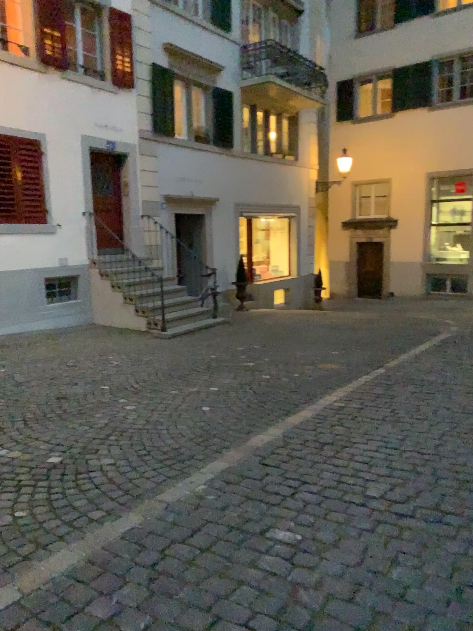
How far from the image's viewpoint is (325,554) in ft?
8.01

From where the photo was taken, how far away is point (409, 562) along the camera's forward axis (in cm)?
238

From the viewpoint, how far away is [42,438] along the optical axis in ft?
13.1

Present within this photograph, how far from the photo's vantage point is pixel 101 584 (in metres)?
2.24

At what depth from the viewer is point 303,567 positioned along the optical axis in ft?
7.71

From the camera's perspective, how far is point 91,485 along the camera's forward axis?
320 centimetres

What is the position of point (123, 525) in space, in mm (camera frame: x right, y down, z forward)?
(-591, 1139, 2734)

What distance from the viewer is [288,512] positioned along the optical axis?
2863 mm

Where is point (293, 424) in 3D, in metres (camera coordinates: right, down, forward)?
(0.49, 0.98, 4.43)

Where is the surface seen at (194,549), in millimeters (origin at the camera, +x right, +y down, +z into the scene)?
(-197, 1159, 2498)

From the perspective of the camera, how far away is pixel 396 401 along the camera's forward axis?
4.98 m

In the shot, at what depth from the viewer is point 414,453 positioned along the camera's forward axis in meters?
3.68

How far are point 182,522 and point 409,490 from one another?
53.8 inches

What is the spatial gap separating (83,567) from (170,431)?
1.89 meters

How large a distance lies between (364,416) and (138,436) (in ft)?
6.44
